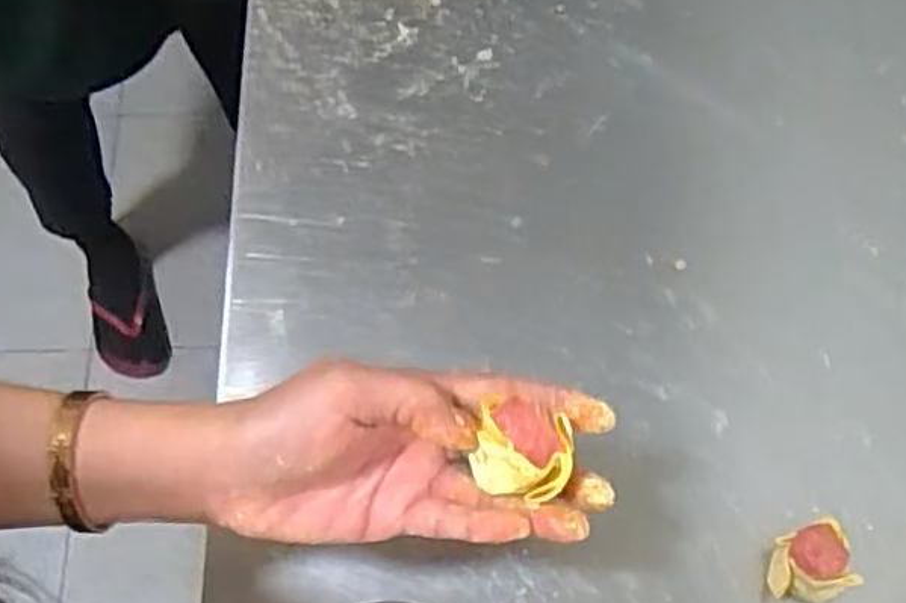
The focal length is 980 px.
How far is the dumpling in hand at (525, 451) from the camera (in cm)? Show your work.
Edge pixels: (467, 456), (574, 456)
Physical size ≈ 4.1 cm
Apparent size = 574 - 467 = 107 px
Distance = focal length * physical size / apparent size = 980 * 4.1 / 107 = 37.6 cm
